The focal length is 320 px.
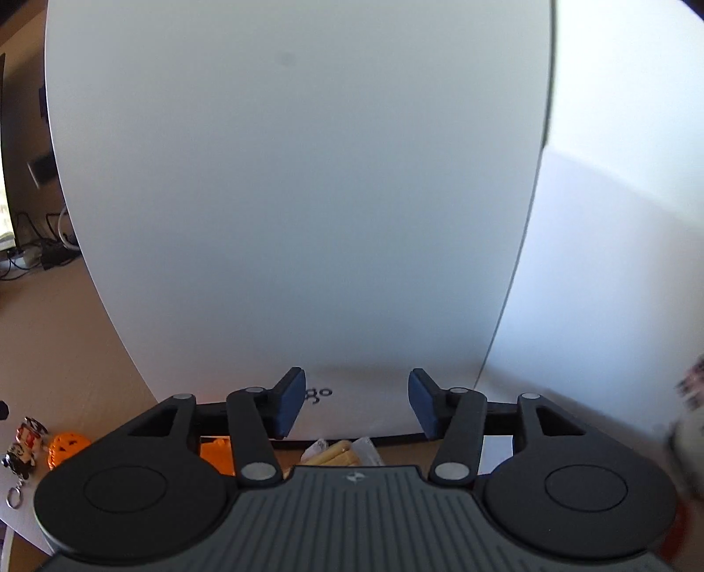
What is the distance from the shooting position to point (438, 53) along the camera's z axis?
93mm

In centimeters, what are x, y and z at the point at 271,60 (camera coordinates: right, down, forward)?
(-2.9, -8.2, 9.3)

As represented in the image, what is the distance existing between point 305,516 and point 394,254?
0.110 metres

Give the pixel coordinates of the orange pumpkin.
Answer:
(66, 446)

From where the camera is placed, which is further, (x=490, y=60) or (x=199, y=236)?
(x=199, y=236)

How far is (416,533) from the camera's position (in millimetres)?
42

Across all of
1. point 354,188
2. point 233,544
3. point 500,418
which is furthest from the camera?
point 354,188

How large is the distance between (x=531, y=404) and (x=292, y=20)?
0.474 ft

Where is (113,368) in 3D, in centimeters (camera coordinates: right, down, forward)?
(-24.0, 7.2, 26.1)

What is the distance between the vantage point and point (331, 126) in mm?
110

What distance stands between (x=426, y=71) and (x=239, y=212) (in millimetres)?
90

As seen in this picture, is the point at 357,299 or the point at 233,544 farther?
the point at 357,299

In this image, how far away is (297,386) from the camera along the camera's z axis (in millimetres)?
117

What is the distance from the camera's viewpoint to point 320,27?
3.42 inches

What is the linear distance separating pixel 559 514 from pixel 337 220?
12.0 centimetres

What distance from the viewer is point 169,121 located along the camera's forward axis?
0.324 feet

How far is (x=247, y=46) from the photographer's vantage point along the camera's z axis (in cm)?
8.9

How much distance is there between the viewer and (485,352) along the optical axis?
178 millimetres
